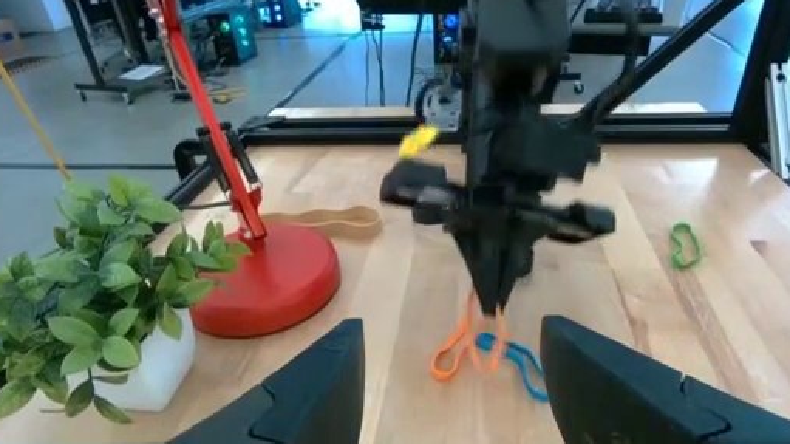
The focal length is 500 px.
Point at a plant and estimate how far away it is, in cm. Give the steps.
Location: (74, 307)
Edge pixels: (12, 412), (162, 200)
Size in pixels = sqrt((162 - 12)^2 + (412 - 200)^2) = 260 px
Physical size: about 14.1 cm
Distance from the camera = focal length * physical size / size in pixels = 500 * 14.1 / 260 = 27.1 cm
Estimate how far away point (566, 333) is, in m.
0.09
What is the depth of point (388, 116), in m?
0.82
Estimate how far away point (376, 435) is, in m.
0.34
